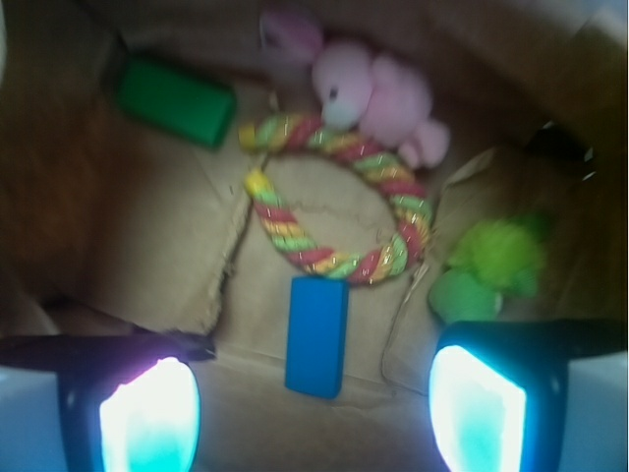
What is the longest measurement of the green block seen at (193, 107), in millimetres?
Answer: approximately 66 millimetres
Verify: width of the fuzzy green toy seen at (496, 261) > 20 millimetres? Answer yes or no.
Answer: yes
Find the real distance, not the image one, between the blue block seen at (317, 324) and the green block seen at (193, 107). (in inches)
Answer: approximately 5.4 inches
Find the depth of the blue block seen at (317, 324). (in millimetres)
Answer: approximately 174 millimetres
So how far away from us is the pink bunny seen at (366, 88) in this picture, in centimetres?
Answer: approximately 15.5 centimetres
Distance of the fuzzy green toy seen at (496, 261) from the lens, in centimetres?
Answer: approximately 15.2 centimetres
